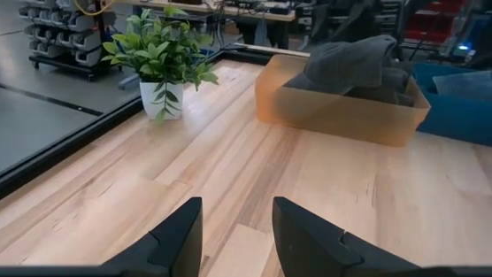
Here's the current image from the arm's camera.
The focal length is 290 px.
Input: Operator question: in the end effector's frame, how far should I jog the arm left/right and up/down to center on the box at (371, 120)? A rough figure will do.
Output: right by 23 cm; down by 3 cm
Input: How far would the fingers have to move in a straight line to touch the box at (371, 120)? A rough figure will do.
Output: about 40 cm
